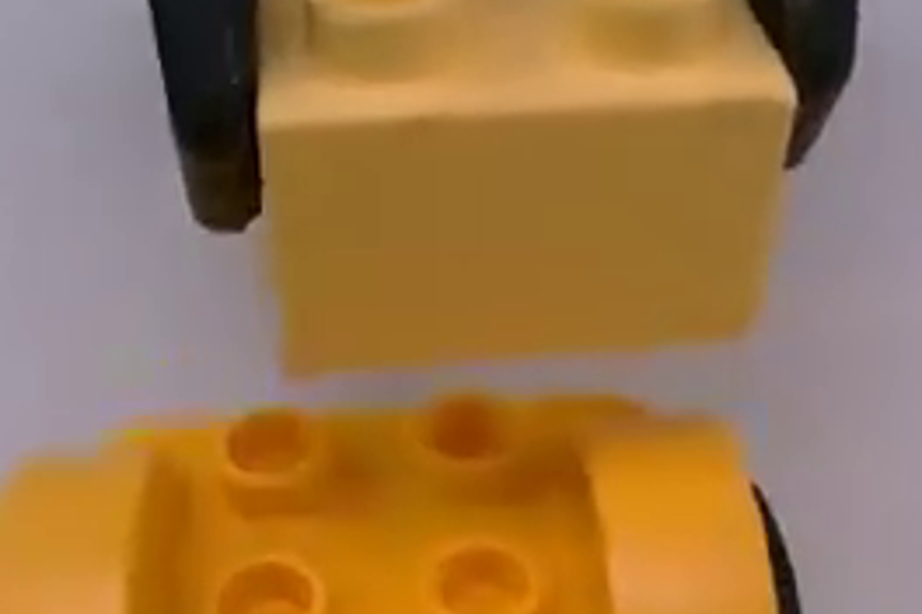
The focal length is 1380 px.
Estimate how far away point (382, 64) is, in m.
0.083
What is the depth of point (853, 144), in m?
0.177
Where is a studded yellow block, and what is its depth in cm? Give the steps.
Location: (529, 99)
Edge pixels: (261, 112), (791, 87)
Size in pixels = √((791 - 261)² + (112 - 87)²) = 531 px
Real size ≈ 3.2 cm
Distance = focal length · real size / size in pixels = 1380 · 3.2 / 531 = 8.3 cm
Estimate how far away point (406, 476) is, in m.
0.113
